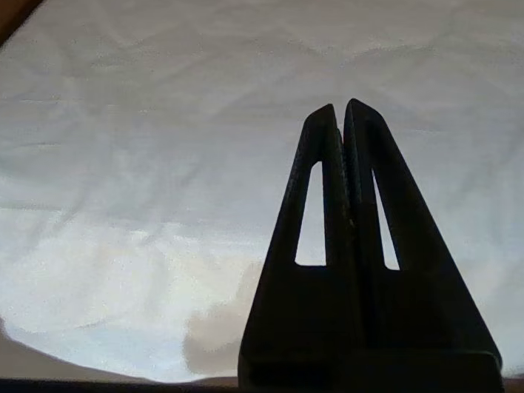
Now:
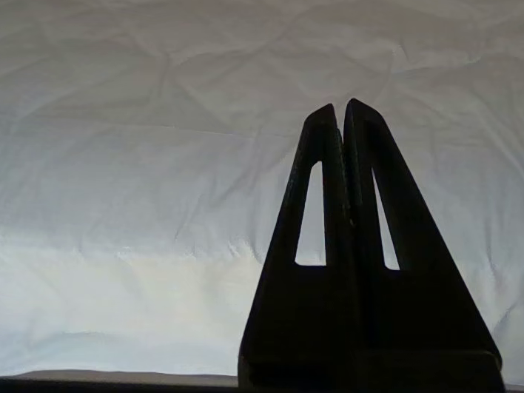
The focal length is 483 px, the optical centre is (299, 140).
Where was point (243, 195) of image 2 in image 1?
[479, 194]
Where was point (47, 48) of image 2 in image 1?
[208, 45]
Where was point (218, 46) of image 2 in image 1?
[387, 42]
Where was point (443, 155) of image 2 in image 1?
out of view
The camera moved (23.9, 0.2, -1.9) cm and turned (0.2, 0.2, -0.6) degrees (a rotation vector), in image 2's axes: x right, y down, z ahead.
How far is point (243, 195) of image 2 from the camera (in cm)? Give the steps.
Same point in image 1: (479, 194)
Lens distortion: small
Corrected for the turn = (479, 194) rotated by (-0.2, -0.2, 0.6) degrees = (477, 198)
Shift in x = 477 - 243 = 234 px
Pixels from centre = 477 - 299 = 178 px
Depth = (focal length * move right - pixels from centre * move ahead) / shift = (483 * 23.9 - 178 * (-1.9)) / 234 = (11543.7 - (-338.2)) / 234 = 11881.9 / 234 = 50.8 cm
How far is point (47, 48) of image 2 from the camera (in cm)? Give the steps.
Same point in image 1: (208, 45)
Lens distortion: small
Corrected for the turn = (208, 45) rotated by (-0.2, -0.2, 0.6) degrees = (207, 46)
Shift in x = 207 - 47 = 160 px
Pixels from centre = 207 - 299 = -92 px
Depth = (focal length * move right - pixels from centre * move ahead) / shift = (483 * 23.9 - (-92) * (-1.9)) / 160 = (11543.7 - 174.8) / 160 = 11368.9 / 160 = 71.1 cm
